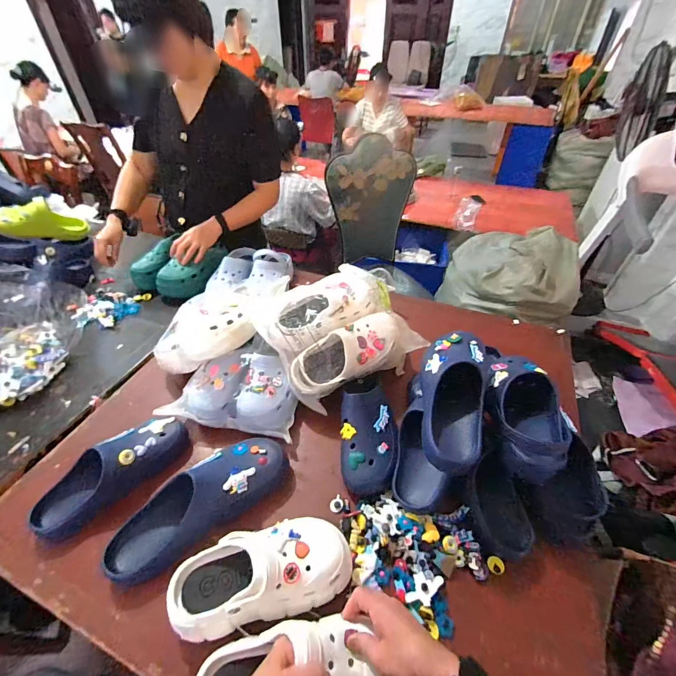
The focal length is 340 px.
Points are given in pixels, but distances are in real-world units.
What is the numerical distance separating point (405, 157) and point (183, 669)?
5.650 feet

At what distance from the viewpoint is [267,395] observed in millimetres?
682

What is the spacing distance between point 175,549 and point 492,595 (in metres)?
0.49

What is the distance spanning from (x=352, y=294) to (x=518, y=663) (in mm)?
648

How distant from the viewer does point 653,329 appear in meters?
1.94

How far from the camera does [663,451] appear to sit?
43.41 inches

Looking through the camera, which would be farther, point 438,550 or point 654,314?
point 654,314

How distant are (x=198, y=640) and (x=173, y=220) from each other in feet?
3.83

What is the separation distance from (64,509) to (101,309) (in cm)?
59.8

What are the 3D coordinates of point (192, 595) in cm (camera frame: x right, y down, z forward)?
(-20.1, 35.7, 46.8)

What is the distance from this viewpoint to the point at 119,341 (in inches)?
35.95

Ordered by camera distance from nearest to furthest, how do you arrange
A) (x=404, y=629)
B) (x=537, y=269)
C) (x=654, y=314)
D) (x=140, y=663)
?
(x=404, y=629) → (x=140, y=663) → (x=537, y=269) → (x=654, y=314)

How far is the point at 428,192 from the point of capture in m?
2.53

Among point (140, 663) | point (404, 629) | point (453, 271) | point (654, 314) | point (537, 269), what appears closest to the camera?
point (404, 629)

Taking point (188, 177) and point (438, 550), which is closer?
point (438, 550)

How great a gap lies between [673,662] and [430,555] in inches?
24.08

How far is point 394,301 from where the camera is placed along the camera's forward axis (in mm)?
1051

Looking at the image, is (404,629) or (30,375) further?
(30,375)

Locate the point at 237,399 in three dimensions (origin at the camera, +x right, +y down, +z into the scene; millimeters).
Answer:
(-203, 124, 680)

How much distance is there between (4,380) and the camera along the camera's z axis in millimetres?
751

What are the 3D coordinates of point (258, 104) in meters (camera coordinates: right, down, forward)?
(-0.234, -0.692, 1.001)

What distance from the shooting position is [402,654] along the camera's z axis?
356mm

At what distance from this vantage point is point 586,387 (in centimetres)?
158.7
